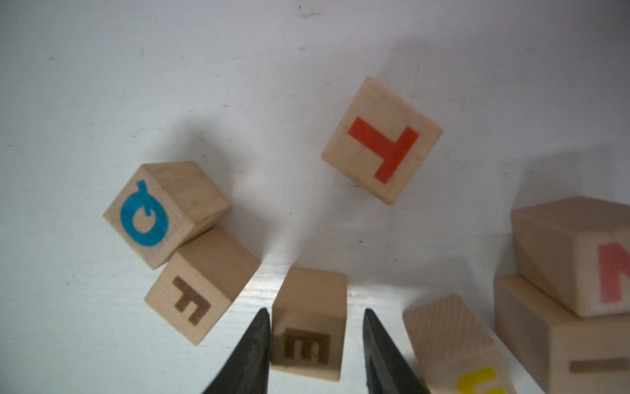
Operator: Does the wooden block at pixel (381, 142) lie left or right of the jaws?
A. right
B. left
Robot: A. right
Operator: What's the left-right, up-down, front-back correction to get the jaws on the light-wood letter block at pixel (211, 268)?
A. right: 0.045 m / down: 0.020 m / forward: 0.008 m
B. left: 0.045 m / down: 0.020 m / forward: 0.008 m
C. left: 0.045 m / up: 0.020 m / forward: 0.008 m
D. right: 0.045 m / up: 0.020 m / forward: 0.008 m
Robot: C. left: 0.045 m / up: 0.020 m / forward: 0.008 m
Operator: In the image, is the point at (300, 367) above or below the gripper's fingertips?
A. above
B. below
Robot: B. below
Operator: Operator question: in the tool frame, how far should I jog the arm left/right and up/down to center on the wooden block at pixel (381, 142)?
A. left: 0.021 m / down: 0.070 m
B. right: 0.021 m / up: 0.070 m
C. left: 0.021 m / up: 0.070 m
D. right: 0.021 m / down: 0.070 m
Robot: B. right: 0.021 m / up: 0.070 m
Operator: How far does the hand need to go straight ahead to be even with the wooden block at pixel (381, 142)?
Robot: 0.010 m
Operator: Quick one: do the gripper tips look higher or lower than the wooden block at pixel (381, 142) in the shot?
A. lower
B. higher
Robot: A. lower
